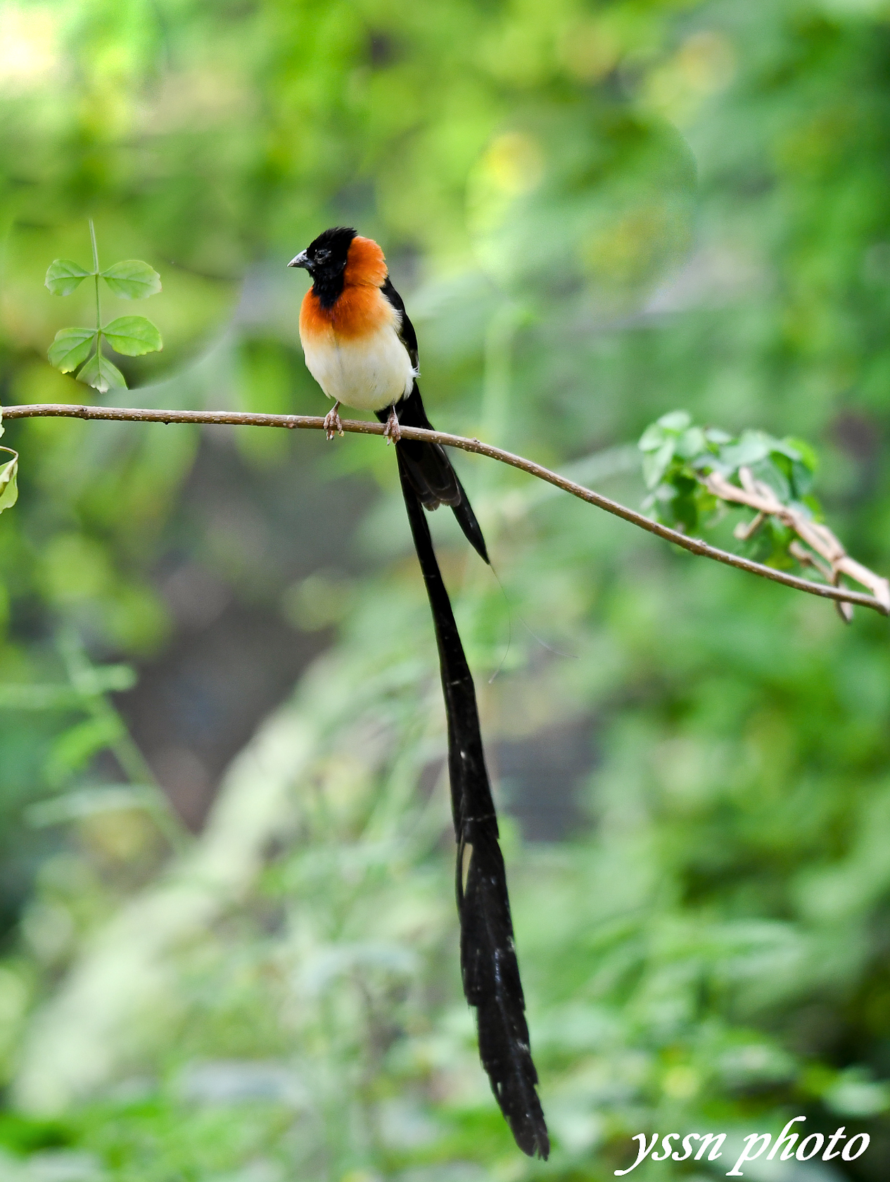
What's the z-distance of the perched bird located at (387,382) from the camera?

618 millimeters

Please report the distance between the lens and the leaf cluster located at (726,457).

646 millimeters

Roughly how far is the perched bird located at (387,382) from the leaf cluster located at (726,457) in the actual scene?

144 millimeters

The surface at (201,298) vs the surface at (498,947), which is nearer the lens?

The surface at (498,947)

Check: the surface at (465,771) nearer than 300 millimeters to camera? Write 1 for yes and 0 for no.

0

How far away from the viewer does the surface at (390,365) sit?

617 millimeters

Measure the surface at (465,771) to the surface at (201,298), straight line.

394 millimeters

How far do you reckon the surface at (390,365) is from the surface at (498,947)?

227 millimeters

